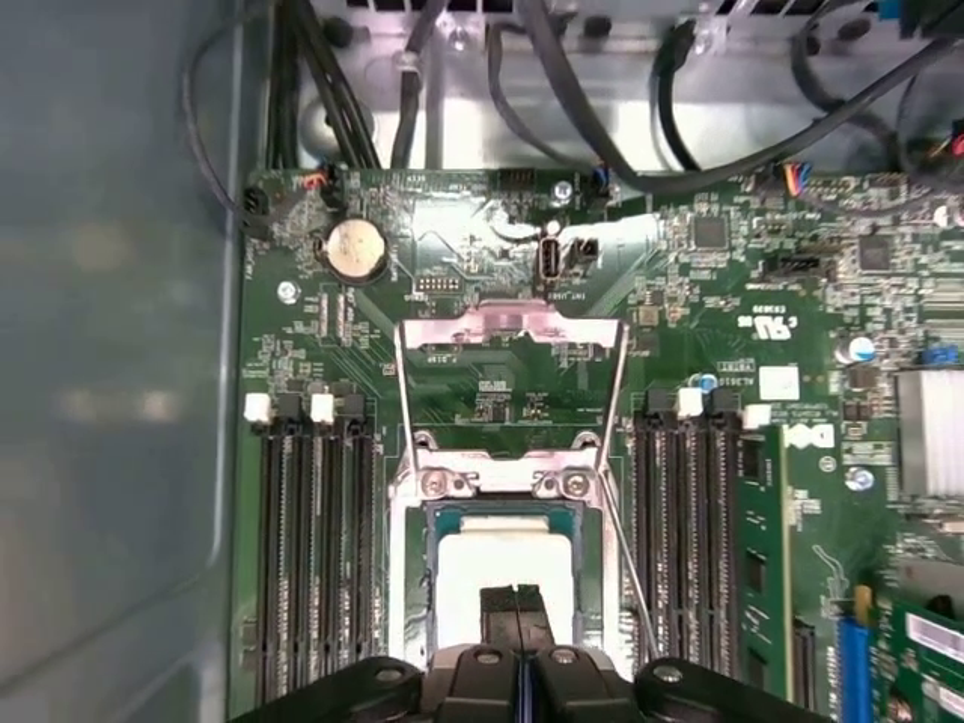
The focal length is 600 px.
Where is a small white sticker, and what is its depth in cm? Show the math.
Location: (777, 380)
Edge pixels: (759, 383), (799, 383)
Size in pixels = 799 − 759 = 40 px
Real size ≈ 1.4 cm
Depth = focal length × real size / size in pixels = 600 × 1.4 / 40 = 21.0 cm
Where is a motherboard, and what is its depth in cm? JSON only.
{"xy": [671, 413], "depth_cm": 19.3}
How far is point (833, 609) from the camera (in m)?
0.198
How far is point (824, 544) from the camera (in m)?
0.199
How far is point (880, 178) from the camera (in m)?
0.210
